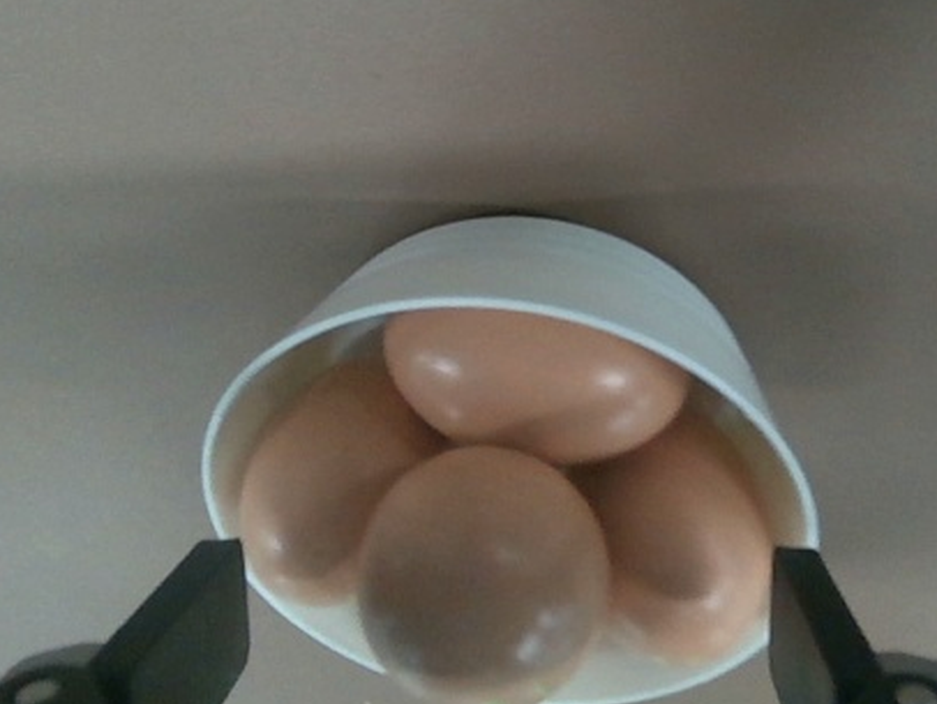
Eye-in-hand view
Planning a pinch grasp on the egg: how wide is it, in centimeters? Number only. 4.3
